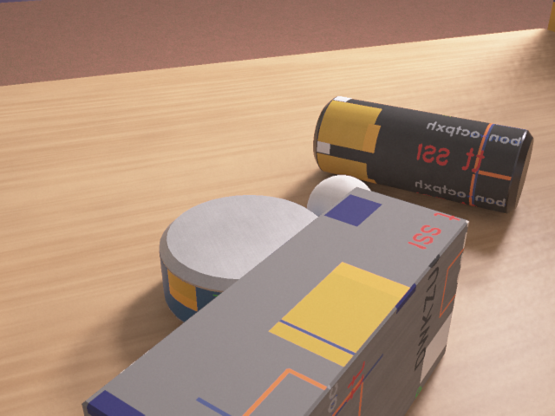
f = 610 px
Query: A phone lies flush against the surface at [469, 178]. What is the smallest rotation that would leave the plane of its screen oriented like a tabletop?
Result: approximately 87 degrees
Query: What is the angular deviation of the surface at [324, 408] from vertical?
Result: approximately 0 degrees
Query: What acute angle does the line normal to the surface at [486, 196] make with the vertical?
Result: approximately 72 degrees
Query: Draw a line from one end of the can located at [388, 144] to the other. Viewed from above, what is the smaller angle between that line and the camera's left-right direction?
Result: approximately 28 degrees
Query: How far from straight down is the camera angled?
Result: approximately 60 degrees
